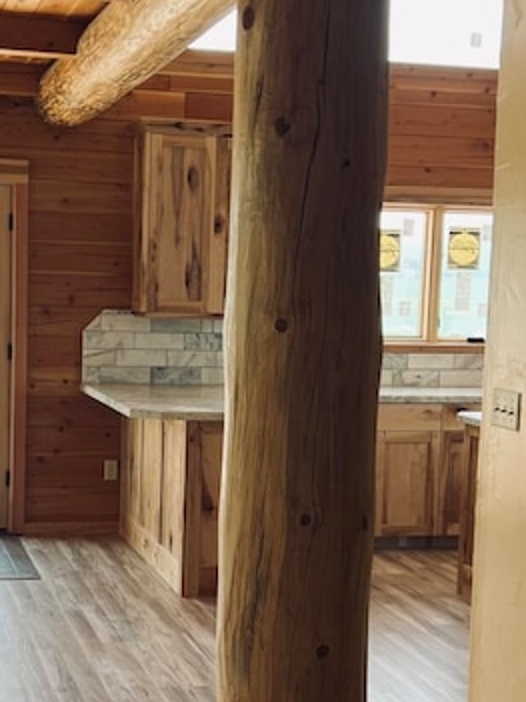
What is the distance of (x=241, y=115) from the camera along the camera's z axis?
9.75ft

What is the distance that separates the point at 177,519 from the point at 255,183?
10.5ft

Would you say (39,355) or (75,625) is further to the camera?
(39,355)

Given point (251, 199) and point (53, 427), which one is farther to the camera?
point (53, 427)

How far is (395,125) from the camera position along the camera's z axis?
770cm

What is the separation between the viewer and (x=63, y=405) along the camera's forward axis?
7.19m

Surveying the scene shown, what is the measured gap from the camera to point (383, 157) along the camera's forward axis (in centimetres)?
297

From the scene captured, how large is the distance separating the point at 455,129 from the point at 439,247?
2.42ft

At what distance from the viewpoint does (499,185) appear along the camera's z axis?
380 cm

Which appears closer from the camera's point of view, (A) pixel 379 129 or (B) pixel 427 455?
(A) pixel 379 129

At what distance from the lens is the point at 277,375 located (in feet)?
9.54

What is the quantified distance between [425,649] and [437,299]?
3161mm

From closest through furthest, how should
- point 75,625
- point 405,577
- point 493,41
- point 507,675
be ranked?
point 507,675 < point 75,625 < point 405,577 < point 493,41

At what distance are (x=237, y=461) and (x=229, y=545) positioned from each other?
0.71 feet

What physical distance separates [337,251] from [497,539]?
131 cm

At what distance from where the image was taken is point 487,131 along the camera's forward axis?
7809 mm

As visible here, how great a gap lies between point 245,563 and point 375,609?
293 cm

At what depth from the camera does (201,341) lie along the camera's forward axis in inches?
290

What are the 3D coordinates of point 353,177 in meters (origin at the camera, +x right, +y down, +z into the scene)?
(0.21, -0.41, 2.93)

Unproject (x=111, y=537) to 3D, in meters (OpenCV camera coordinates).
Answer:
(-0.91, 1.11, 7.19)

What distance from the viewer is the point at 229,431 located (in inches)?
118

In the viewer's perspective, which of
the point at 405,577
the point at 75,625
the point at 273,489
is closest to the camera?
the point at 273,489

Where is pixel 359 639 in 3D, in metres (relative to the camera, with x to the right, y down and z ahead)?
(0.24, 0.71, 3.00)
